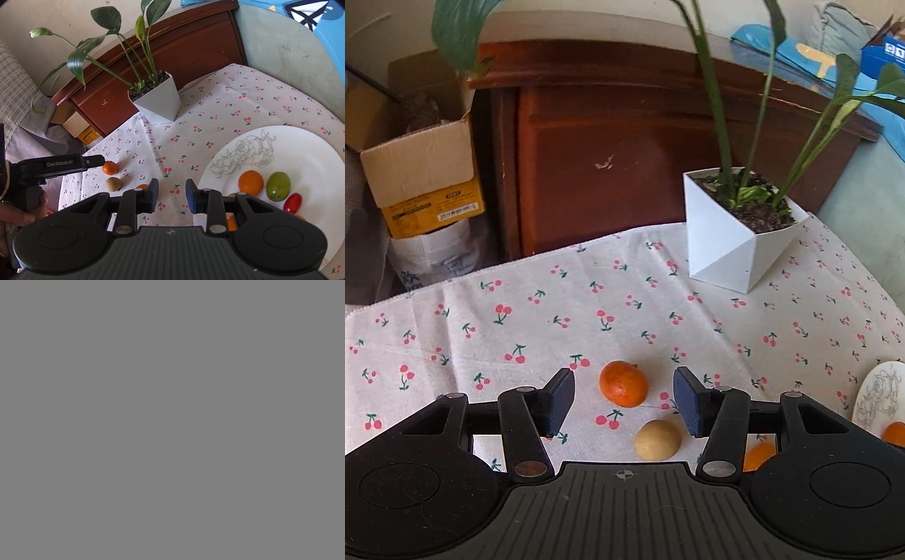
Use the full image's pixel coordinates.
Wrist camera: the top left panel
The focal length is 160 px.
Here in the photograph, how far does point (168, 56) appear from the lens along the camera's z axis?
0.322 meters

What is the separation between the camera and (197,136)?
0.270 meters

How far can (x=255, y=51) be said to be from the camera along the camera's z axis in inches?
12.44

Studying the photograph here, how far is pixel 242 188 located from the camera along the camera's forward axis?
0.519ft

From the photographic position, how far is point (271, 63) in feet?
0.946

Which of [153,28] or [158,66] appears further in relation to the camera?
[158,66]

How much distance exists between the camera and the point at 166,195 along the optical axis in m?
0.225

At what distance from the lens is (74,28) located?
1.532 feet

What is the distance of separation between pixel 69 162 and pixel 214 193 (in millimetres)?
168

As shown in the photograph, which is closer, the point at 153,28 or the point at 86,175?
the point at 153,28

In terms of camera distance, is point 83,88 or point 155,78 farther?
point 83,88

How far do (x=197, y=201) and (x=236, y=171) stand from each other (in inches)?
4.63

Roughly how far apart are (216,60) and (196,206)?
0.376m

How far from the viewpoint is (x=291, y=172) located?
154mm

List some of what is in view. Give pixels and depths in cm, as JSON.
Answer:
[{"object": "green cushion", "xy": [291, 53], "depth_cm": 21.1}, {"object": "mandarin", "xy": [110, 167], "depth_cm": 28.9}, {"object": "red tomato", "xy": [292, 203], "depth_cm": 12.2}, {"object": "green fruit", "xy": [278, 186], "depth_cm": 13.4}, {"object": "white plate", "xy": [306, 151], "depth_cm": 15.2}]

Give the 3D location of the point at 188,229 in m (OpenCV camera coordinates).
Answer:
(0.007, 0.033, 0.057)

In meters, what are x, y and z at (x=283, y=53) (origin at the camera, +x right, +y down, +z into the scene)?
(0.237, -0.191, 0.232)

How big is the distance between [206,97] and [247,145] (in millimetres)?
166
